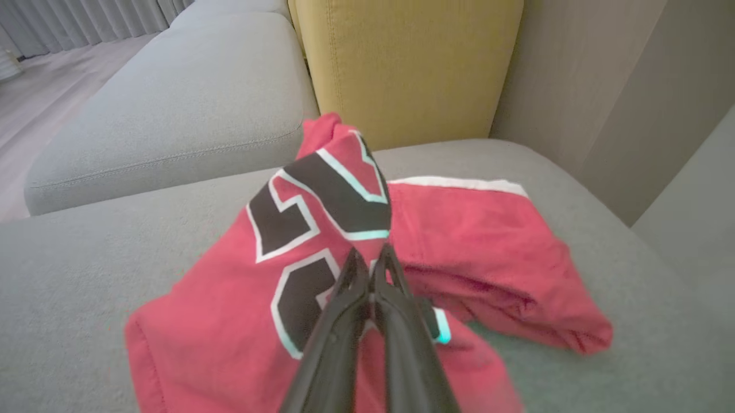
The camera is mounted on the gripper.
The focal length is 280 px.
Camera-to-spot at pixel (587, 147) range?
roughly 38.2 centimeters

Report the depth value at the black numeral at pixel (325, 199).
roughly 9.4 centimeters

Please tell me the depth of the yellow cushion at pixel (401, 57) as seen from the camera.
roughly 39.9 centimeters

